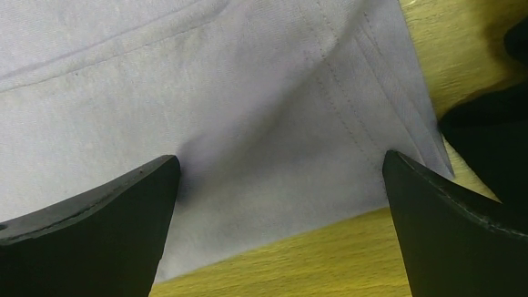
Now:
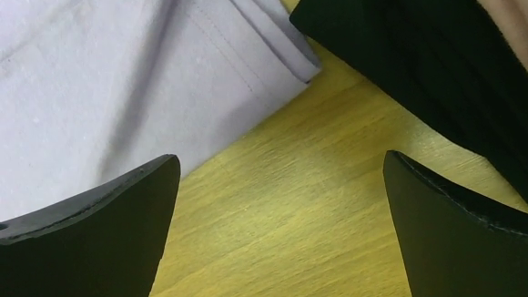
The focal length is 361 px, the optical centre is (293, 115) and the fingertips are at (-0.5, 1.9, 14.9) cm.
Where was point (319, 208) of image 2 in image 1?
out of view
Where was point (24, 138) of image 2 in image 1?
[67, 161]
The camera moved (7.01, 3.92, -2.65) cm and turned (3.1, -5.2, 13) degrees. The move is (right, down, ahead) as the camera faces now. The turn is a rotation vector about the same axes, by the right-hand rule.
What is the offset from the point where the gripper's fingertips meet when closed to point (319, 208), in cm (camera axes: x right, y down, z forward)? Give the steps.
Same point in image 1: out of view, so can't triangulate
Estimated depth ≈ 18.7 cm
Right of the camera = (x - centre x) × depth / focal length = (319 - 293) × 18.7 / 361 = 1.3 cm
Down from the camera = (y - centre y) × depth / focal length = (208 - 115) × 18.7 / 361 = 4.8 cm
From the fingertips = (right, down, depth) - fingertips = (1.3, 4.8, 18.7) - (-0.5, 1.9, 14.9) = (1.8, 2.9, 3.8) cm
Between the fingers? no
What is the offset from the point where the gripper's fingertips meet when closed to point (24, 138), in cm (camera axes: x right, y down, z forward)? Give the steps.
Same point in image 1: (67, 161)
Lens distortion: small
Without the rotation = (67, 161) rotated by (-3.1, 5.2, -13) degrees = (125, 223)
Shift in x = 125 - 24 = 101 px
Pixels from centre = 125 - 293 = -168 px
Depth = (focal length × move right - pixels from centre × move ahead) / shift = (361 × 7.01 - (-168) × (-2.65)) / 101 = (2530.61 - 445.2) / 101 = 2085.41 / 101 = 20.6 cm
Right of the camera ≈ -15.6 cm
Down from the camera ≈ 1.3 cm
From the fingertips = (right, down, depth) - fingertips = (-15.6, 1.3, 20.6) - (-0.5, 1.9, 14.9) = (-15.1, -0.6, 5.7) cm
Between the fingers? no
